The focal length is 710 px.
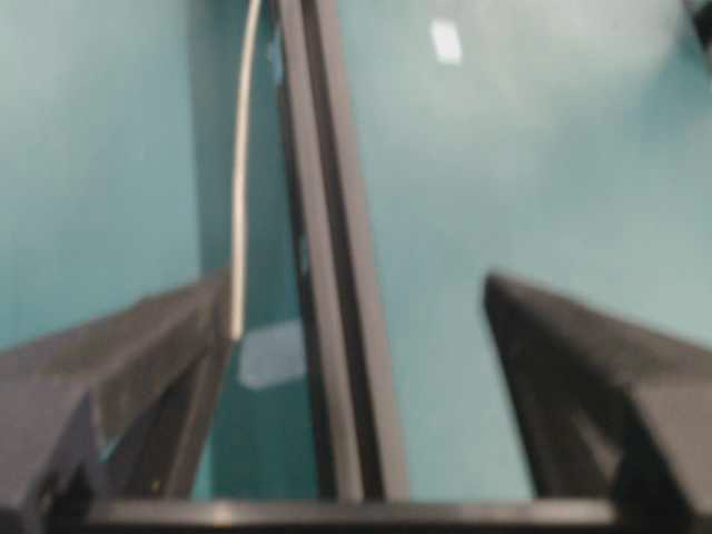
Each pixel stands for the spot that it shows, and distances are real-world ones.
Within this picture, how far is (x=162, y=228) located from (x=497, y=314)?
12.4 centimetres

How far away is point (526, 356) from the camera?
13.7 cm

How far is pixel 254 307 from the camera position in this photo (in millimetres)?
228

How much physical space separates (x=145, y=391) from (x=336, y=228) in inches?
4.67

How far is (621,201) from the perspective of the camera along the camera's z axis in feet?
0.937

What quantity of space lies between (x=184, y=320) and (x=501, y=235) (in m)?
0.167

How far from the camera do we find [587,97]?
305 millimetres

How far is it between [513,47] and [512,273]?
0.108 meters

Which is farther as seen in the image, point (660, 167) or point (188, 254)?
point (660, 167)

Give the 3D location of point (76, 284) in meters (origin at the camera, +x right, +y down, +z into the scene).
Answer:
(-0.083, 0.007, 0.219)

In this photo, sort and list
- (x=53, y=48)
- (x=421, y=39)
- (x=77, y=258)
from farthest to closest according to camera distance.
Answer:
1. (x=421, y=39)
2. (x=53, y=48)
3. (x=77, y=258)

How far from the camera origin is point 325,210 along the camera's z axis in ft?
0.698

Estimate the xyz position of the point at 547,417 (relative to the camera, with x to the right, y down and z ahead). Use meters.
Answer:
(0.039, 0.029, 0.133)

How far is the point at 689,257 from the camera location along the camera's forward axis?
28.2cm

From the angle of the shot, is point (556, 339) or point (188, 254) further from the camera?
point (188, 254)

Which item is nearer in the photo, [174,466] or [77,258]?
[174,466]

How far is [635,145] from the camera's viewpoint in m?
0.300

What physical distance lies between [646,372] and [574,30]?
0.258m

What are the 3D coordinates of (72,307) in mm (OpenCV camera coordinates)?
(-83, 14, 216)

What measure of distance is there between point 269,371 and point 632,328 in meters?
0.126

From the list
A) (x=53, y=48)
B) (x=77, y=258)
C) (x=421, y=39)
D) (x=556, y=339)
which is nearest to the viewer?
(x=556, y=339)

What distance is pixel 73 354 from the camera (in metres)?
0.102

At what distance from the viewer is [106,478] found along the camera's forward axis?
3.72 inches
